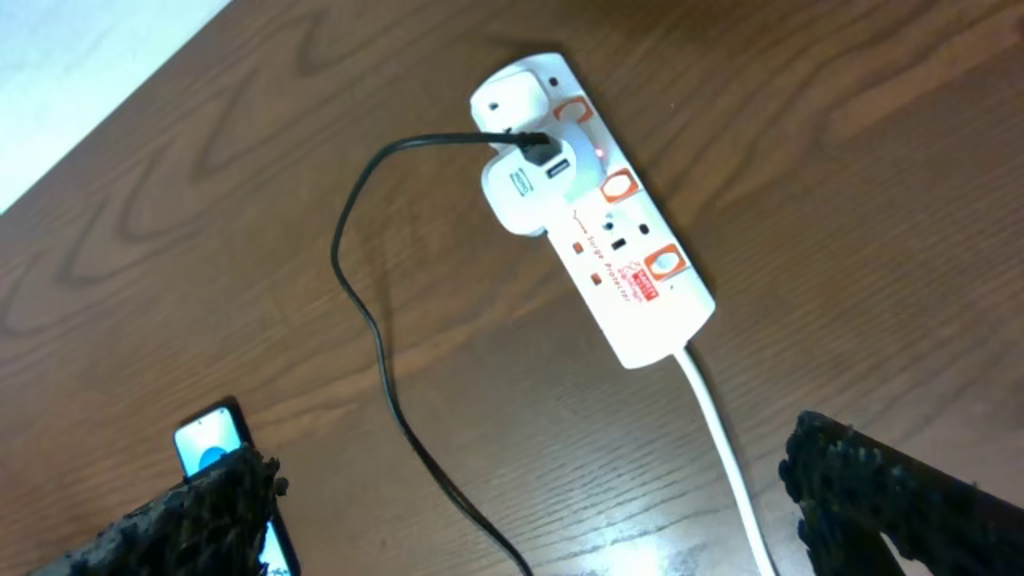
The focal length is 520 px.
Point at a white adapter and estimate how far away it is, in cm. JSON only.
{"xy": [578, 197], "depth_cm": 29.6}
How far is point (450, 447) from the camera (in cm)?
37.7
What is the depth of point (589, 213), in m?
0.317
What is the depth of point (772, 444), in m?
0.310
